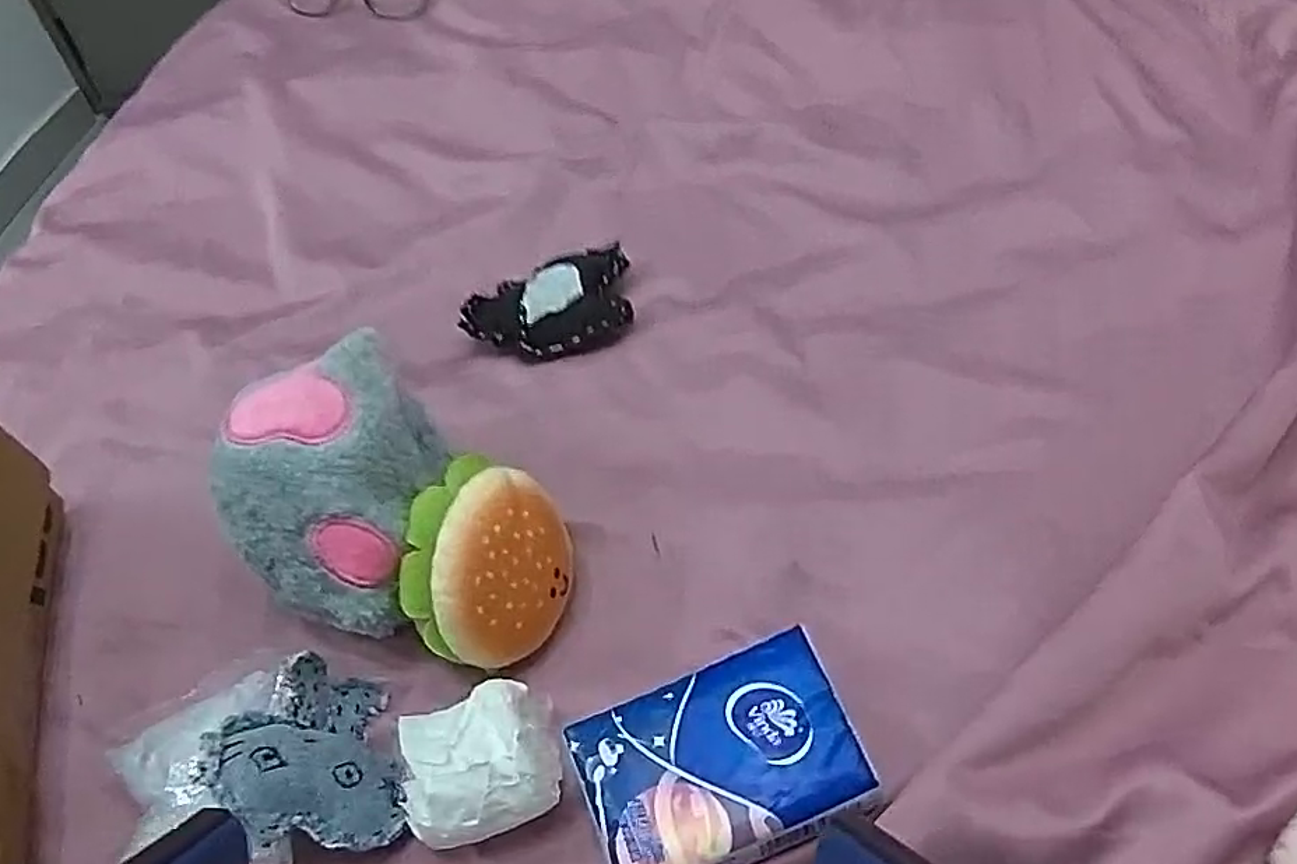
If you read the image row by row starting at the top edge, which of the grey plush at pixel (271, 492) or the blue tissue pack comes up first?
the grey plush

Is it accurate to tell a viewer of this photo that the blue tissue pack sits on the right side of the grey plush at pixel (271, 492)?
yes

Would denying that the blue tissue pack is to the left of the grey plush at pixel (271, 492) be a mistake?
no

